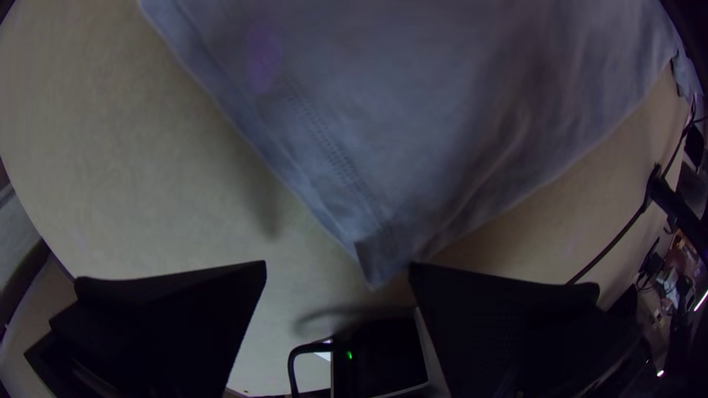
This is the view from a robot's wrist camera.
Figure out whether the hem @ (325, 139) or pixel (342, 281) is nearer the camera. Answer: the hem @ (325, 139)
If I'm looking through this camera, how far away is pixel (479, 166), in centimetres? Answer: 10.4 centimeters
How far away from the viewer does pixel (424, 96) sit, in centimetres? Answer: 9.2 centimeters
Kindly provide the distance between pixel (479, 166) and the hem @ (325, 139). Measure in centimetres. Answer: 7.1 centimeters
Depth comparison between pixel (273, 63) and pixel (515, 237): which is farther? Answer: pixel (515, 237)
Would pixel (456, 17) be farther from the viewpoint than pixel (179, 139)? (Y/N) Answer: N
